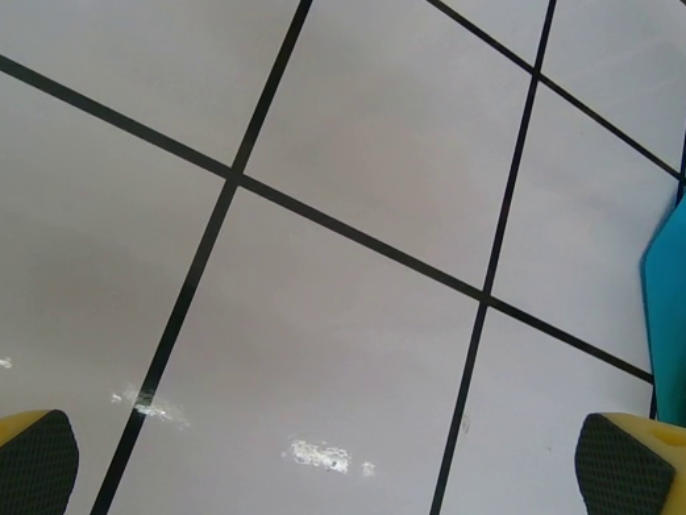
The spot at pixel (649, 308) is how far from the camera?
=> Around 9.2 inches.
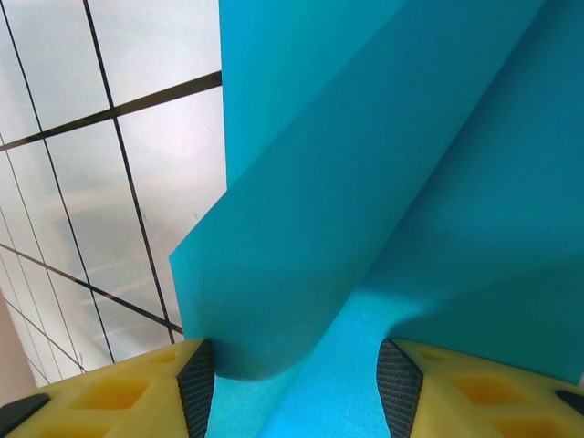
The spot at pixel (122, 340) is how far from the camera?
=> Around 9.0 inches.
